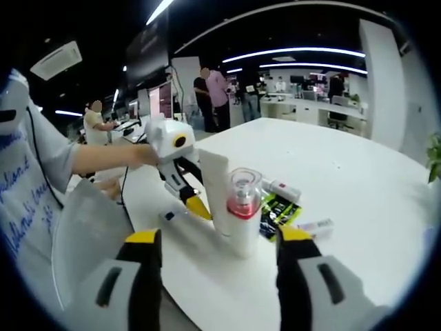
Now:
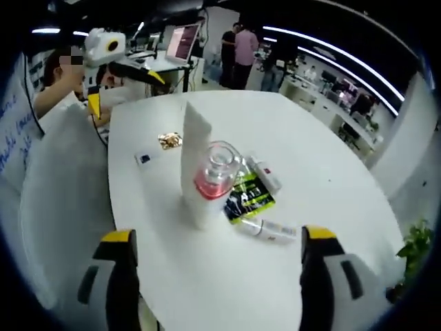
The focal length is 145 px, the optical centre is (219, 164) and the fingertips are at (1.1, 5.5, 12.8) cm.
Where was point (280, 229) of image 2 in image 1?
[316, 225]
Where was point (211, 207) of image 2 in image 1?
[249, 228]
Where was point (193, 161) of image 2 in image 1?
[221, 194]
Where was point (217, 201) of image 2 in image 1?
[253, 219]
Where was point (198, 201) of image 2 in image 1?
[235, 228]
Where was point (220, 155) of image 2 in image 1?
[242, 179]
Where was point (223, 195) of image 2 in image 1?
[256, 212]
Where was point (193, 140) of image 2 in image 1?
[215, 177]
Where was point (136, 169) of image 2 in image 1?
[163, 227]
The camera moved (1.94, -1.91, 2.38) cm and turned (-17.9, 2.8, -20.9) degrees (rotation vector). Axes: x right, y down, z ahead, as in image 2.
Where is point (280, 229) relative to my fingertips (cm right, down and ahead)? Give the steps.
Same point in image 1: (316, 225)
Lens distortion: too large to triangulate
Depth by eye: about 23.1 cm
Right of the camera: about 11.1 cm
Down from the camera: about 11.8 cm
Offset = (right, down, depth) - fingertips = (11.1, 11.8, 23.1) - (1.1, 5.5, 12.8) = (10.0, 6.3, 10.3) cm
Would the fingertips close on that exact spot? no
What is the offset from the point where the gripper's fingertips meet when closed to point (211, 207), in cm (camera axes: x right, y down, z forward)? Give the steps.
Same point in image 1: (249, 228)
Lens distortion: too large to triangulate
Depth by eye: about 17.1 cm
Right of the camera = (x - centre x) * depth / focal length = (211 - 219) * 17.1 / 145 = -0.9 cm
Down from the camera = (y - centre y) * depth / focal length = (207 - 164) * 17.1 / 145 = 5.1 cm
Offset = (right, down, depth) - fingertips = (-0.9, 5.1, 17.1) - (1.1, 5.5, 12.8) = (-2.0, -0.4, 4.3) cm
Would the fingertips close on that exact spot? no
